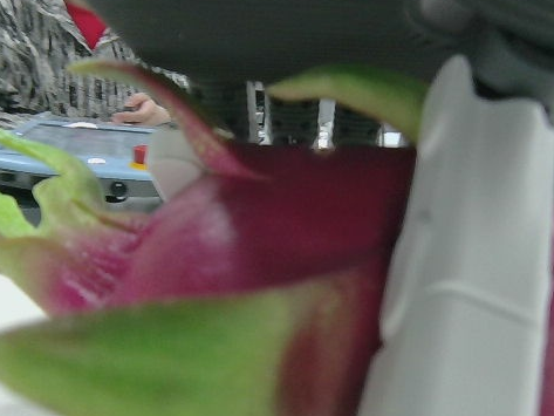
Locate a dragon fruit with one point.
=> [269, 282]
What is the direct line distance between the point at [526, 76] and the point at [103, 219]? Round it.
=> Approximately 0.09m.
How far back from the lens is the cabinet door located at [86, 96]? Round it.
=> I can't find the cabinet door in this picture.
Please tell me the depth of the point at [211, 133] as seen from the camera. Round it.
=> Approximately 0.10m.
